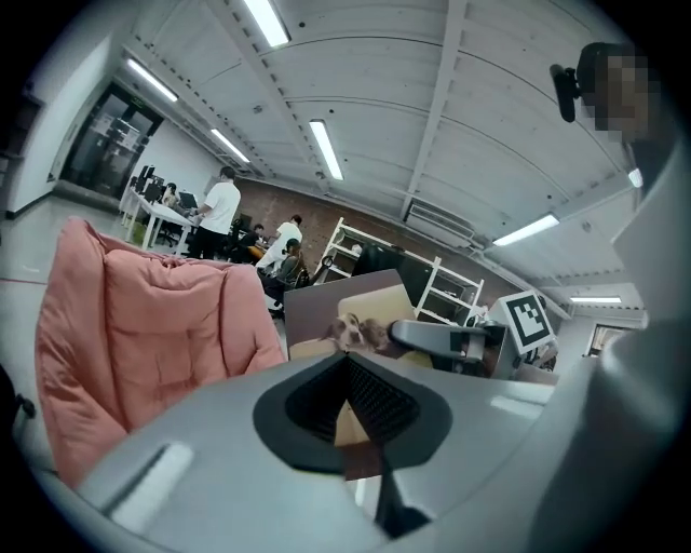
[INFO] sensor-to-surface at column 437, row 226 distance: 2.91 m
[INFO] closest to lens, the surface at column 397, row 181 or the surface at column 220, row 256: The surface at column 397, row 181
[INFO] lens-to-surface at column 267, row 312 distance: 0.58 m
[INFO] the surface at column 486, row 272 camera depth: 3.16 m
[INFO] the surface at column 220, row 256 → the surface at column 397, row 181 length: 4.15 m
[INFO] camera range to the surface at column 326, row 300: 0.19 m
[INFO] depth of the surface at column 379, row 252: 2.84 m
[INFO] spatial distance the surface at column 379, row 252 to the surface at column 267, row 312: 2.49 m
